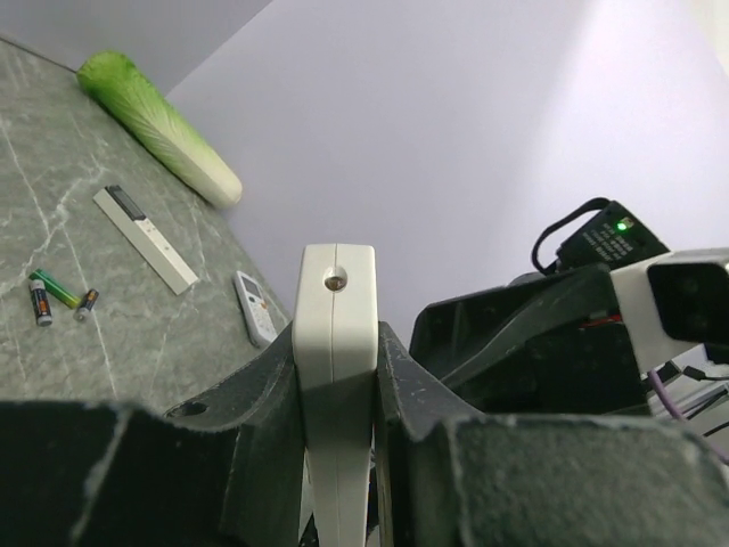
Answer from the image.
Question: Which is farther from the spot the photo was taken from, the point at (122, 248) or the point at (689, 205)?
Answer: the point at (689, 205)

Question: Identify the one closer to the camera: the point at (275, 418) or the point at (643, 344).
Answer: the point at (275, 418)

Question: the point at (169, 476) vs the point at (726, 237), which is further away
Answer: the point at (726, 237)

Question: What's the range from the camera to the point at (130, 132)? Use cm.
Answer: 71.8cm

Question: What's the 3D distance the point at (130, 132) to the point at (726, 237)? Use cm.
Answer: 104.0cm

